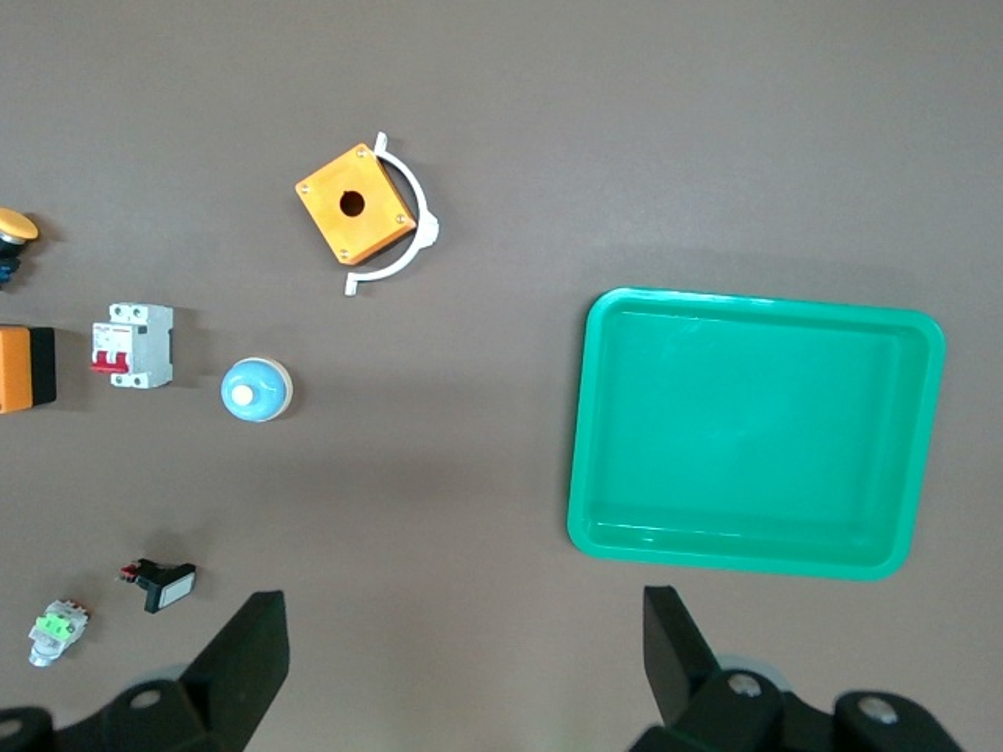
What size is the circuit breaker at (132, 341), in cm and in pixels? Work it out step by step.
Actual span ≈ 7.8 cm
Opposite edges: (131, 387), (133, 303)
Apparent span = √((133 − 131)² + (387 − 303)²) = 84 px
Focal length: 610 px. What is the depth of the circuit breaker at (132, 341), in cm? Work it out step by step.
Depth = focal length × actual span / apparent span = 610 × 7.8 / 84 = 56.6 cm
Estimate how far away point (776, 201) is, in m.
0.56
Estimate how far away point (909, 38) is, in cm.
54.1
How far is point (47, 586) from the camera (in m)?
0.63
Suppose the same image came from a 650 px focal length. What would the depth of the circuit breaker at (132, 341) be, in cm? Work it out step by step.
Depth = focal length × actual span / apparent span = 650 × 7.8 / 84 = 60.4 cm
